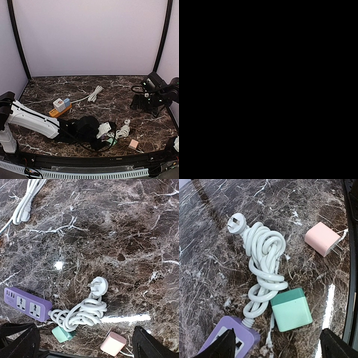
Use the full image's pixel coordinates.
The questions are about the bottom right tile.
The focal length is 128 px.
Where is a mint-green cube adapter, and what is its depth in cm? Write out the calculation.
Pixel: (291, 309)
Opposite edges: (274, 315), (307, 304)
Span in the image = √((307 − 274)² + (315 − 304)²) = 35 px
Actual span ≈ 4.0 cm
Distance = focal length × actual span ÷ span in the image = 128 × 4.0 ÷ 35 = 14.6 cm
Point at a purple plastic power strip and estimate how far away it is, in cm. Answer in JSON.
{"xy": [236, 326], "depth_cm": 13.0}
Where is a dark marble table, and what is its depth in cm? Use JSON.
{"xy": [197, 272], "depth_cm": 20.0}
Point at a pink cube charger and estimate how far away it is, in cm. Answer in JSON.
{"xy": [321, 238], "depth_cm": 17.6}
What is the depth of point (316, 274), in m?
0.18
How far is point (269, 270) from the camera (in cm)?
15.2
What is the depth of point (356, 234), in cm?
20.8
